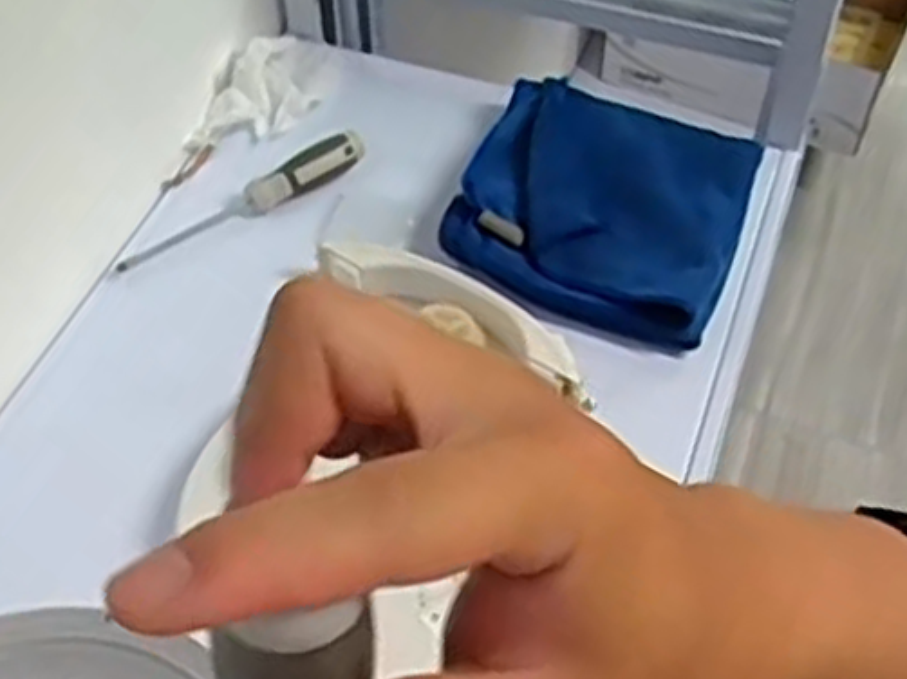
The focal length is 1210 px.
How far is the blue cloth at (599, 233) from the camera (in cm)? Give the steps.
Edges: (464, 169), (735, 258)
Real span parallel to the image plane ≈ 18.5 cm
Apparent span = √((735 − 464)² + (258 − 169)²) = 285 px
Depth = focal length × real span / apparent span = 1210 × 18.5 / 285 = 78.5 cm
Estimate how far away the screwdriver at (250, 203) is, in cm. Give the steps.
Edges: (113, 266), (363, 142)
Real span parallel to the image plane ≈ 18.9 cm
Apparent span = √((363 − 113)² + (266 − 142)²) = 279 px
Depth = focal length × real span / apparent span = 1210 × 18.9 / 279 = 82.0 cm
